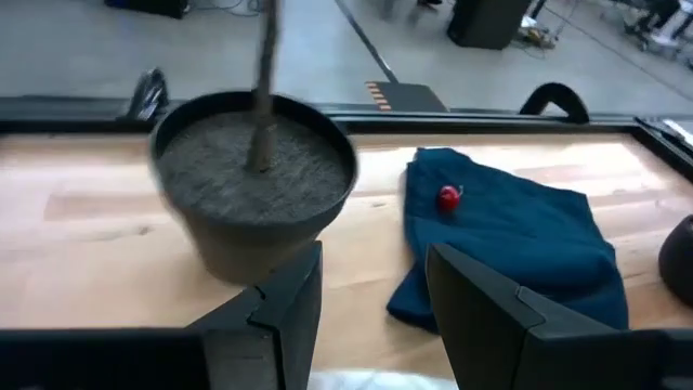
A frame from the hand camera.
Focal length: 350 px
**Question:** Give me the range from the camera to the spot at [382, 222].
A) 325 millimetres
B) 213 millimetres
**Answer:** A

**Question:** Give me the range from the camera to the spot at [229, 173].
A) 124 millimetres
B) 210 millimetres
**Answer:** B

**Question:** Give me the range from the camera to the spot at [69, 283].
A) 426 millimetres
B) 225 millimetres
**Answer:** B

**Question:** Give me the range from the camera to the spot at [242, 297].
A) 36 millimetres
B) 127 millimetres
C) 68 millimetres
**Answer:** C

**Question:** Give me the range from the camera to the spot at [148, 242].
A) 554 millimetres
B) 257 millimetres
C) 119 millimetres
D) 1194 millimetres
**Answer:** B

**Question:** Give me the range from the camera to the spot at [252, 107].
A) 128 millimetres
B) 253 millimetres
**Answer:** B

